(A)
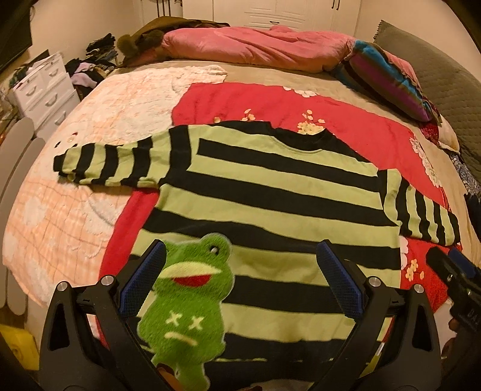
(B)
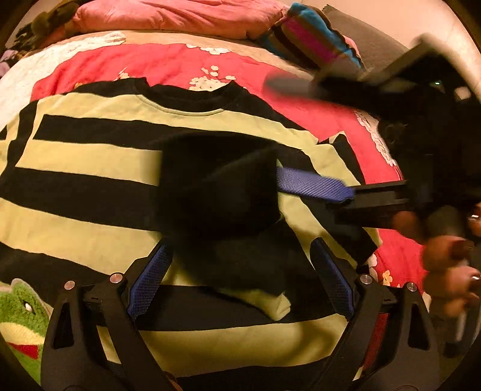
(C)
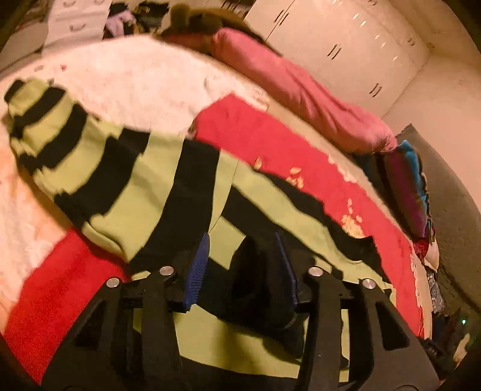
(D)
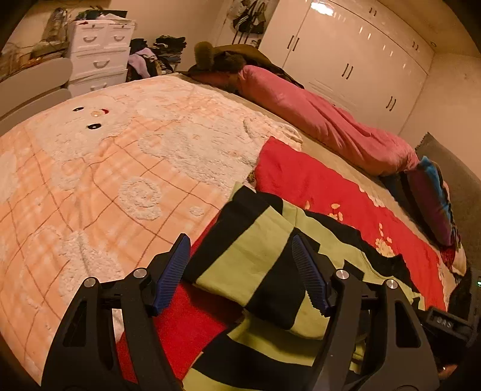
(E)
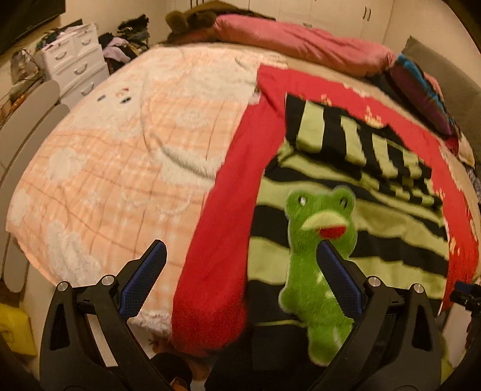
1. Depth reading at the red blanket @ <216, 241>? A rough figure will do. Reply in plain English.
Roughly 190 millimeters from the viewpoint.
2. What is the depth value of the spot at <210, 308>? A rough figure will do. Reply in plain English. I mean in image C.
117 millimeters.
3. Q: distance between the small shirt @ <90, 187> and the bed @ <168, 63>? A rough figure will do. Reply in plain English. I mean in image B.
approx 272 millimeters
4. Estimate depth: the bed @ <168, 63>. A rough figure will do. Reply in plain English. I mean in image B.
263 millimeters or so.
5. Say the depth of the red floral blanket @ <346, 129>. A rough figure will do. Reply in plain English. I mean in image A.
Roughly 428 millimeters from the viewpoint.
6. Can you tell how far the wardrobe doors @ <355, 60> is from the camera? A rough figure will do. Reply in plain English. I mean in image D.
Depth: 1623 millimeters.
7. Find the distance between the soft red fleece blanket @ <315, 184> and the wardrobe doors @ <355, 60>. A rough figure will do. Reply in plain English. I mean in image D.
Around 2518 millimeters.
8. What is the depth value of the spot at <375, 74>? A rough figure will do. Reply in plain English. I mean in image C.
I'd estimate 1639 millimeters.
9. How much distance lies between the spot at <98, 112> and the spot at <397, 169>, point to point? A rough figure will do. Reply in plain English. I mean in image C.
Approximately 925 millimeters.
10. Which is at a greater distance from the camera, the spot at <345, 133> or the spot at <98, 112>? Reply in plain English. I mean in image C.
It's the spot at <345, 133>.
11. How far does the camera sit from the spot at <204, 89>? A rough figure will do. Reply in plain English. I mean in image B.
It's roughly 251 millimeters from the lens.
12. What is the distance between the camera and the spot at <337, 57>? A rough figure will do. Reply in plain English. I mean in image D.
Its depth is about 1695 millimeters.
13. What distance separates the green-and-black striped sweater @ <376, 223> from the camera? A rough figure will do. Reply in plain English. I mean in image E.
213 millimeters.
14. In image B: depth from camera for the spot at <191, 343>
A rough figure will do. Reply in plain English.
That's 80 millimeters.
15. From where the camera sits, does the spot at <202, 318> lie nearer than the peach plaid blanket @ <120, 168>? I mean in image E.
Yes.
